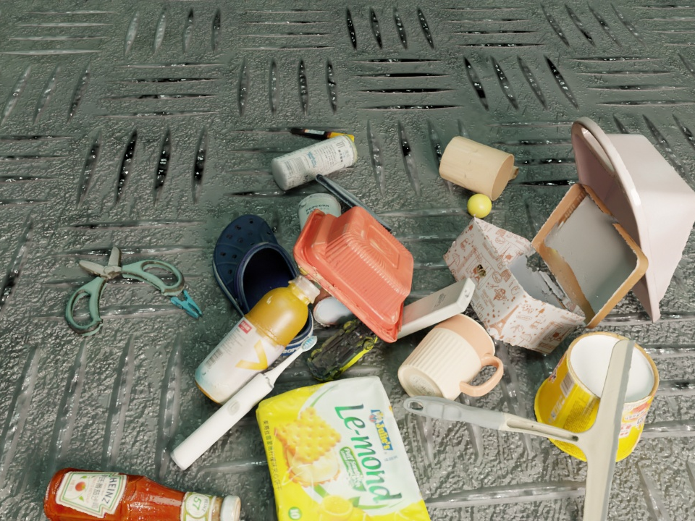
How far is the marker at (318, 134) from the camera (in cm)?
125.4
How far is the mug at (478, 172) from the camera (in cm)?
116.4
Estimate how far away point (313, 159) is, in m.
1.131
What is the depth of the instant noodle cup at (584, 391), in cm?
82.3
